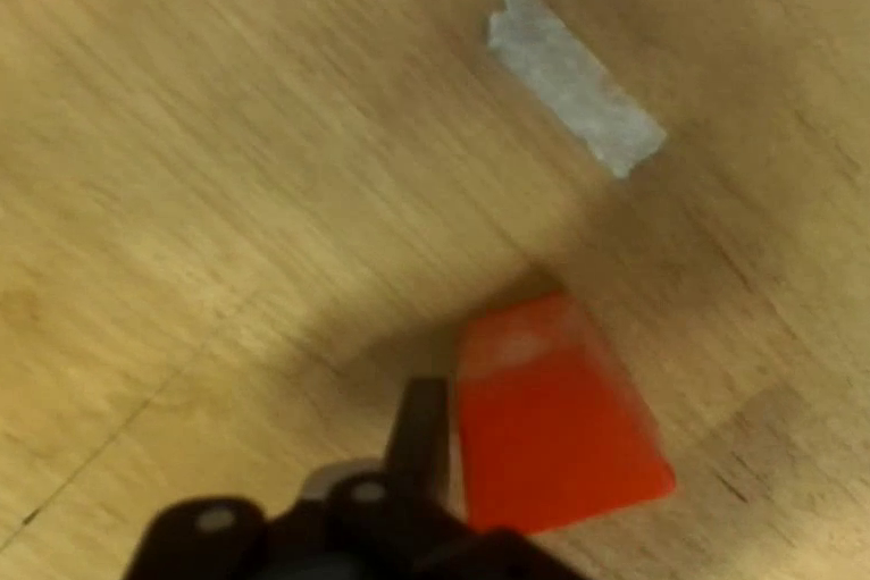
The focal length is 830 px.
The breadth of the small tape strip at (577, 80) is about 0.014 m.
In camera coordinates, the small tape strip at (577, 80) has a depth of 0.164 m.
